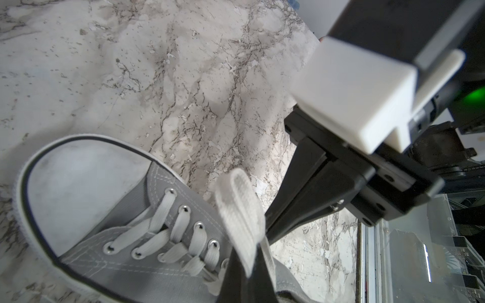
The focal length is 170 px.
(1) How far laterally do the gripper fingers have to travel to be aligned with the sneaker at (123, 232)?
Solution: Left: 7.7 centimetres
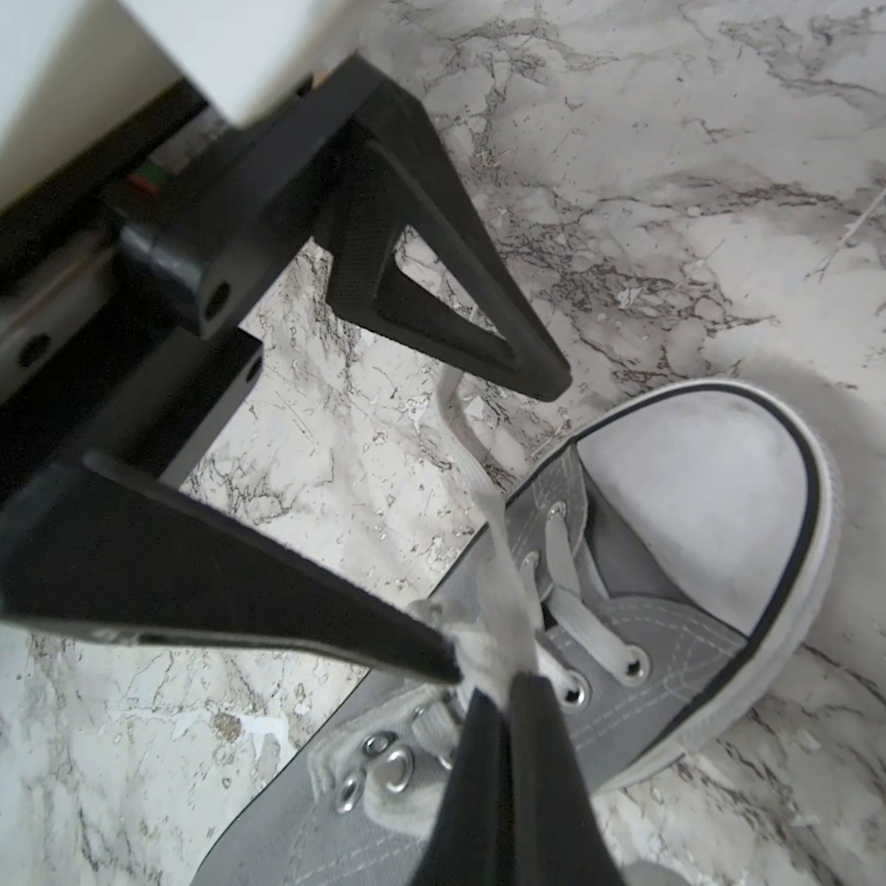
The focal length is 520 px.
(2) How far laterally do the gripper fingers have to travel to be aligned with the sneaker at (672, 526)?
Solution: Right: 4.5 centimetres
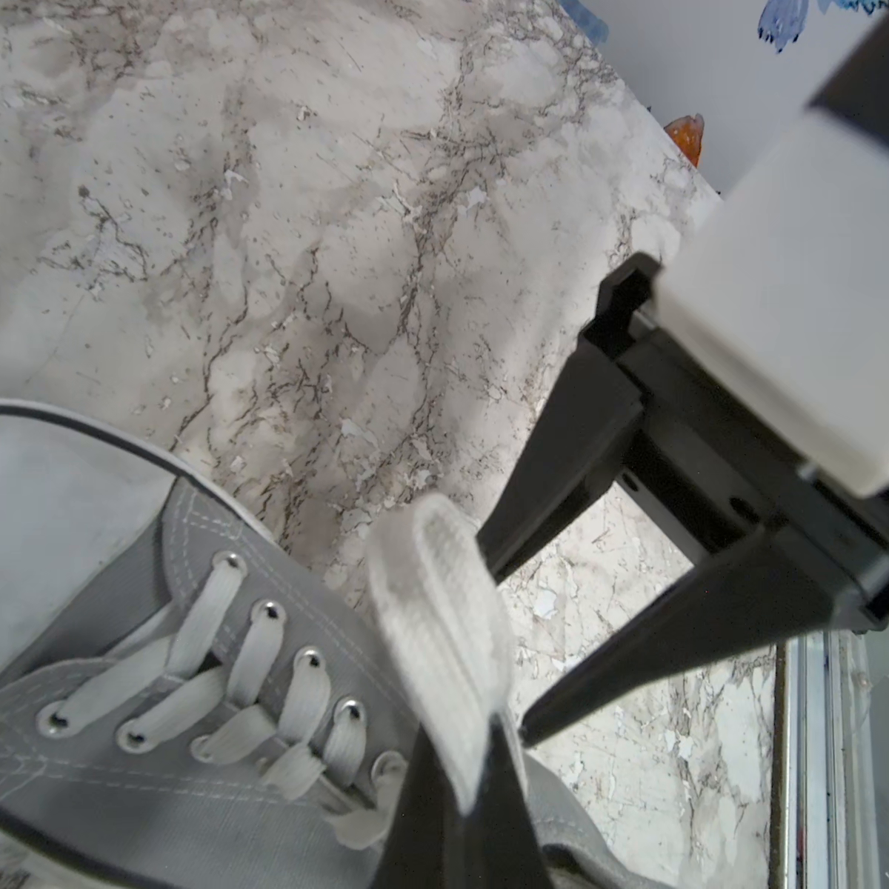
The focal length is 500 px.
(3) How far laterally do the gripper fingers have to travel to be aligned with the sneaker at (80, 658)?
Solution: Left: 8.5 centimetres
